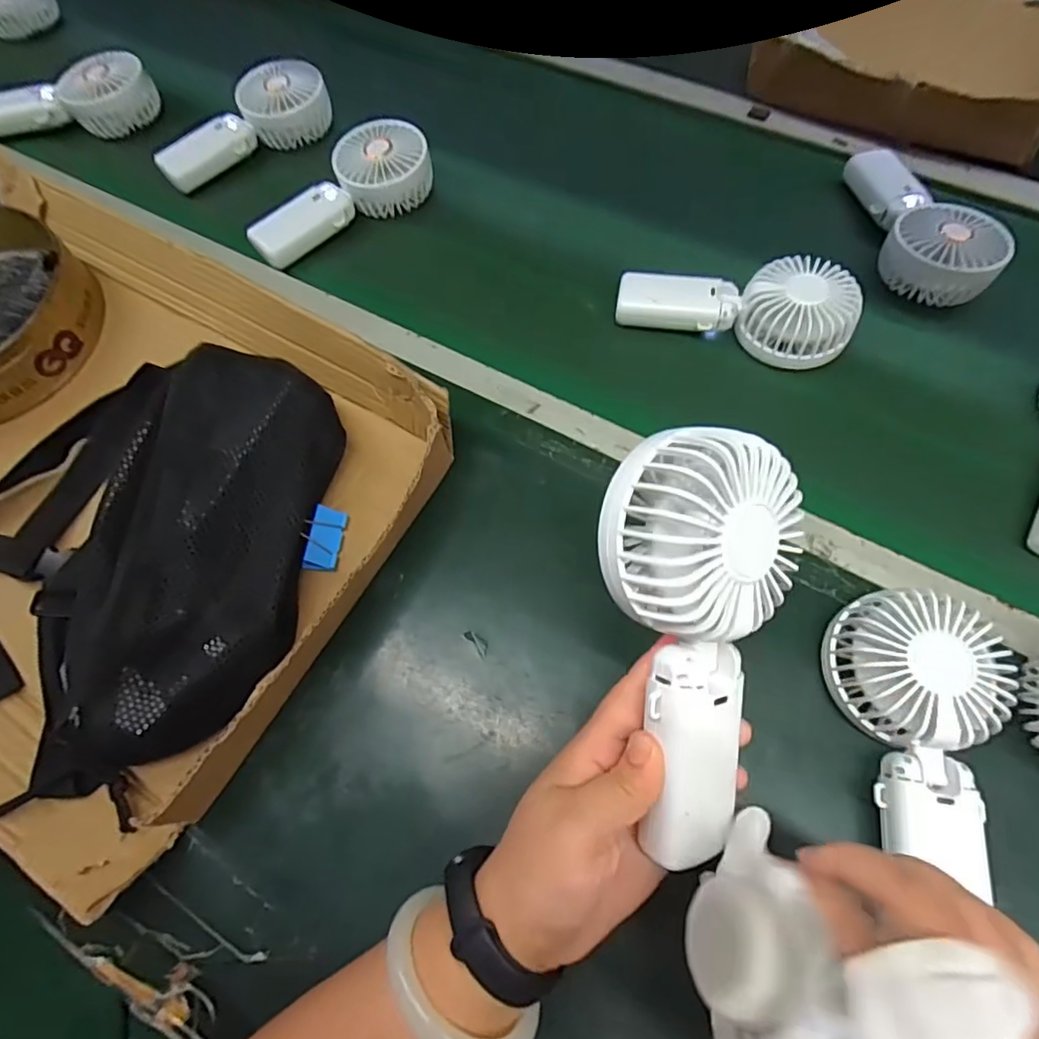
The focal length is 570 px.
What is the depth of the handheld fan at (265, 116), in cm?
57.0
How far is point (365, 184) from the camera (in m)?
0.495
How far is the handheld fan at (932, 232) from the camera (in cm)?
48.6
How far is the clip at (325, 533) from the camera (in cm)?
38.0
